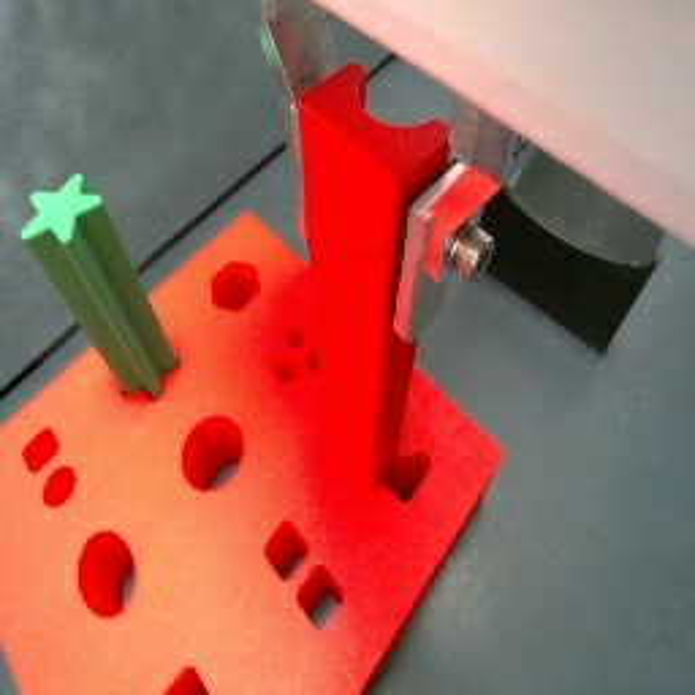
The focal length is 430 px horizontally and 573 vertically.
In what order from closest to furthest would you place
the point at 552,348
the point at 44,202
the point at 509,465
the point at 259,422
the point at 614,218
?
the point at 44,202, the point at 259,422, the point at 509,465, the point at 552,348, the point at 614,218

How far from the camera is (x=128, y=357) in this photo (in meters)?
0.235

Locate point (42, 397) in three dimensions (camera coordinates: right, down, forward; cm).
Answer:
(-18.8, 2.2, 26.6)

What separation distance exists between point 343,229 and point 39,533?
0.703ft

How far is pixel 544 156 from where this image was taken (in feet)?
1.242

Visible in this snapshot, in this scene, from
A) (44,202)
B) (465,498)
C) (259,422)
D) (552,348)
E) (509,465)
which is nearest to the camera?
(44,202)

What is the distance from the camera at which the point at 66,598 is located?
213mm

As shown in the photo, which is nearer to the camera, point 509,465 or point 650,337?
point 509,465

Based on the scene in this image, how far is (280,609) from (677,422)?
28.3 cm

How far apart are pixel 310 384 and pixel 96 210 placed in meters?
0.133

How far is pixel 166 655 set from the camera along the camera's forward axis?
200 mm

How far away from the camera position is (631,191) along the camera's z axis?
66 mm

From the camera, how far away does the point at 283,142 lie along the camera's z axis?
0.450m

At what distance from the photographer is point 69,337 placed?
351 mm

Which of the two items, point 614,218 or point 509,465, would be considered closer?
point 509,465

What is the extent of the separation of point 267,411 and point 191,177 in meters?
0.223

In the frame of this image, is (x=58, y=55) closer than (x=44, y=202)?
No

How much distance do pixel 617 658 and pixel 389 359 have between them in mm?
199

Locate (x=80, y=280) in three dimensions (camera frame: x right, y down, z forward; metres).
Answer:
(-0.125, -0.025, 0.204)

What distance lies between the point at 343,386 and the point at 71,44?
33.3 cm

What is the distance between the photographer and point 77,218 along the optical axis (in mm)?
189

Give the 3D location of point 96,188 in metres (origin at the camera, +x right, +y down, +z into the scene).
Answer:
(-0.204, -0.102, 0.354)

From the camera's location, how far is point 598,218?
359 mm
